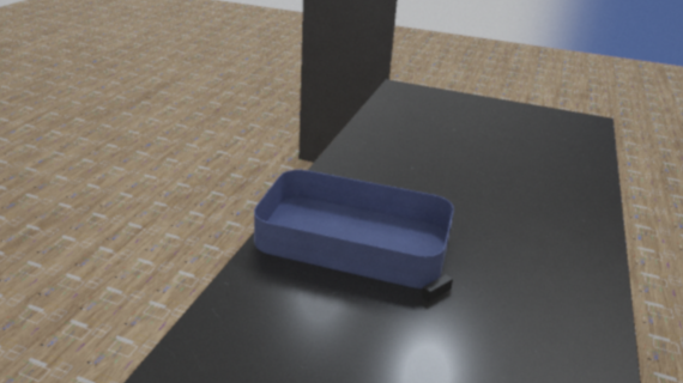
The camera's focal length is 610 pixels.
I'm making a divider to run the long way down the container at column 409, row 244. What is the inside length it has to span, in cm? 34.7
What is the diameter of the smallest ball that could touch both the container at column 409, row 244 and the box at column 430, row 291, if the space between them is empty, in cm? 0.9
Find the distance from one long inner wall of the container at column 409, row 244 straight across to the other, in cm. 20.2
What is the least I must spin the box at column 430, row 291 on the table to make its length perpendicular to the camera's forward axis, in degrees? 40
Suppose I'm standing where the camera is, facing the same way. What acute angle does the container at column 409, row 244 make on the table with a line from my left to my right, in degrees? 16
